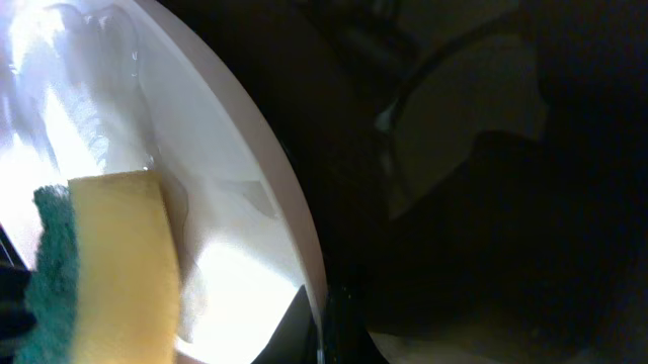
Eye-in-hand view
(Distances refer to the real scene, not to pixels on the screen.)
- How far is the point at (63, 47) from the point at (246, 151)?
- Around 9.0 centimeters.
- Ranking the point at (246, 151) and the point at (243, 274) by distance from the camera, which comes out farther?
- The point at (243, 274).
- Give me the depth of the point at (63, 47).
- Around 12.5 centimeters.
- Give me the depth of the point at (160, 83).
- Around 11.1 centimeters.
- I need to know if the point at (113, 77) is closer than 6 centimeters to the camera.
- No.
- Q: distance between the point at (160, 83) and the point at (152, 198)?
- Around 4.0 centimeters.
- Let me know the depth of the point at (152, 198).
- Around 11.6 centimeters.
